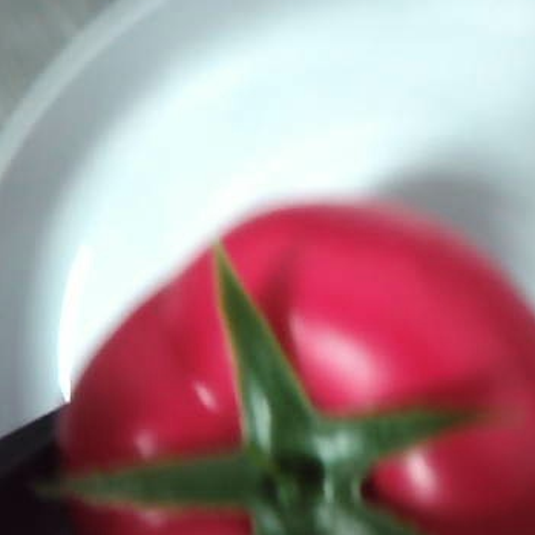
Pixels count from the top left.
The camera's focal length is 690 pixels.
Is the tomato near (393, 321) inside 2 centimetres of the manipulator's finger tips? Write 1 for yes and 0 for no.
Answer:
0
